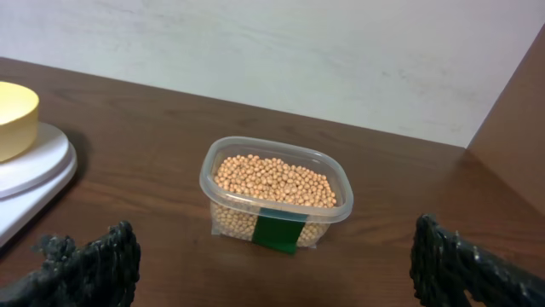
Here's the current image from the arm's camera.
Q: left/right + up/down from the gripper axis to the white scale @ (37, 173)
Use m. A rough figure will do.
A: 0.23 m left / 0.06 m down
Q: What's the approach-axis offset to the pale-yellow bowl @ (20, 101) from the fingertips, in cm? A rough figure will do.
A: Approx. 22 cm
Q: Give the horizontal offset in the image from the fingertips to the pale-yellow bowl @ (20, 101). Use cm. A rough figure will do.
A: 28 cm left
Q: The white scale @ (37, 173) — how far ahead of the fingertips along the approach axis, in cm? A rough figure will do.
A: Approx. 17 cm
